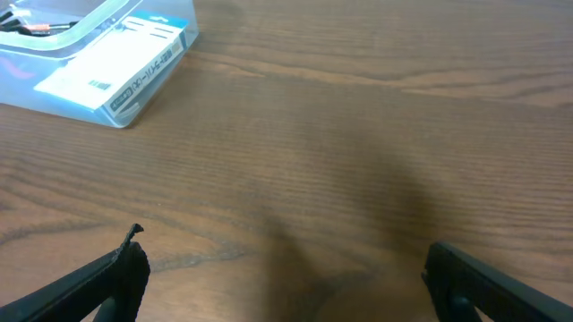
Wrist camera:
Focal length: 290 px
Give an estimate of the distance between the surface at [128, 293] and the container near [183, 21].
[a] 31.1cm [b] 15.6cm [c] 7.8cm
a

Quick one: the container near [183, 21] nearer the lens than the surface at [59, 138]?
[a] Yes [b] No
b

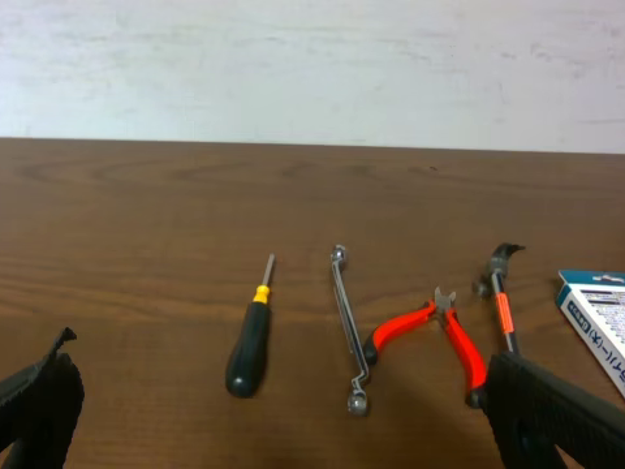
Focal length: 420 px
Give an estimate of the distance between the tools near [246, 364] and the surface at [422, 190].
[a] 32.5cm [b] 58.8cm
a

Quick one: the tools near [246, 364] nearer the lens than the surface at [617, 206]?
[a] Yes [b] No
a

